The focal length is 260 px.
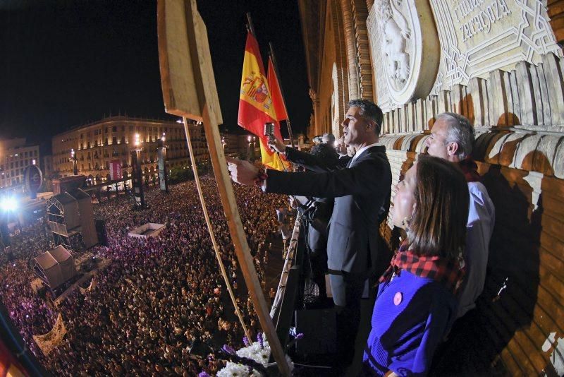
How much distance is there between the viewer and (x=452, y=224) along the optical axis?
4.09 ft

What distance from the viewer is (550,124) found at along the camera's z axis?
1.62 meters

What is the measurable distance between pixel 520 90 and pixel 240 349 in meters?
2.55

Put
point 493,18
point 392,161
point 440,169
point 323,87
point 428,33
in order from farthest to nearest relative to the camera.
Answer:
point 323,87 → point 392,161 → point 428,33 → point 493,18 → point 440,169

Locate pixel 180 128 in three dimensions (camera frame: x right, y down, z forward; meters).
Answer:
(-22.33, -13.31, 57.34)

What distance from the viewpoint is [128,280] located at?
7.81m

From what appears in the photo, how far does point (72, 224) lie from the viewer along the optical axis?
1144cm

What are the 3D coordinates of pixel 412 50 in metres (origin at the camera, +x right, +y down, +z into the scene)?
(2.03, -2.16, 4.06)

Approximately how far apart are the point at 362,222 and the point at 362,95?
20.6ft

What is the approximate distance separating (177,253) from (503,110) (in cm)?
965

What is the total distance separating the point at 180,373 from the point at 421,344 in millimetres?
4570

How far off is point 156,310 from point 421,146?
646cm

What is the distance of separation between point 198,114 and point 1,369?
1182mm

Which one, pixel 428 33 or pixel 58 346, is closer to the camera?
pixel 428 33

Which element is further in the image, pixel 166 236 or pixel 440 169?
pixel 166 236

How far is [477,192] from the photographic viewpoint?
1633mm

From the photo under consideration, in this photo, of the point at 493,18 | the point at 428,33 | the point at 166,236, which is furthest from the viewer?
the point at 166,236

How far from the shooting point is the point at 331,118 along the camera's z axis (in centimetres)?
1570

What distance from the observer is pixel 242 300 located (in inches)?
258

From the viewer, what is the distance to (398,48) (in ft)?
14.9

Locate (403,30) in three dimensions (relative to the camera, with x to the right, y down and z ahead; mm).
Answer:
(2033, -2646, 4344)

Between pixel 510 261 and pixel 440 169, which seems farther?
pixel 510 261

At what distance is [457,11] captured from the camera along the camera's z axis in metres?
2.94
